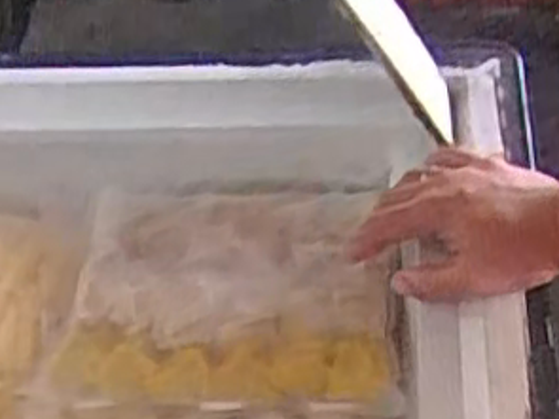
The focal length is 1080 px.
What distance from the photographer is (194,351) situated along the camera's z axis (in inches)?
26.62

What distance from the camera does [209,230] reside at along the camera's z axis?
0.747 m

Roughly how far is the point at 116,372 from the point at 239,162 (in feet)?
0.613

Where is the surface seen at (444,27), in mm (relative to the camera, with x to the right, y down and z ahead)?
(340, -375, 2258)

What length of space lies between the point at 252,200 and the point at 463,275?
0.203m

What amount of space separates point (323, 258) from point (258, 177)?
10.4 centimetres

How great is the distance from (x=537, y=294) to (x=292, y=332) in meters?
0.155

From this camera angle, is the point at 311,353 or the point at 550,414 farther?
the point at 311,353

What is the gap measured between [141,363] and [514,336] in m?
0.234

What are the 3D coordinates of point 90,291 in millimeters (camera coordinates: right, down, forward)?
(-124, 53, 705)

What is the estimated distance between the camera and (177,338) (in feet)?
2.250

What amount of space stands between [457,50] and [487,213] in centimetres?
177.3

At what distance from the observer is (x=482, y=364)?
23.20 inches

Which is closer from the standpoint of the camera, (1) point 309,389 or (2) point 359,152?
(1) point 309,389

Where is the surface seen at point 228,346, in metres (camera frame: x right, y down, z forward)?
(-0.032, 0.085, 0.672)

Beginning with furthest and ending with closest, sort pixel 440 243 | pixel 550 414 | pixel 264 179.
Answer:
1. pixel 264 179
2. pixel 440 243
3. pixel 550 414

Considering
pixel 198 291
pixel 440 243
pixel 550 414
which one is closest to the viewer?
pixel 550 414

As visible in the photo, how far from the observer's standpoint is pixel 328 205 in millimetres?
760

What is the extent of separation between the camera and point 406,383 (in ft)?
2.116

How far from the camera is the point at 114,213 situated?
2.510ft

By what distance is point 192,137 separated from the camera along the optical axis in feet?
2.549

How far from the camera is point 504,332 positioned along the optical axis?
597 millimetres

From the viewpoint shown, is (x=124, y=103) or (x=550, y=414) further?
(x=124, y=103)
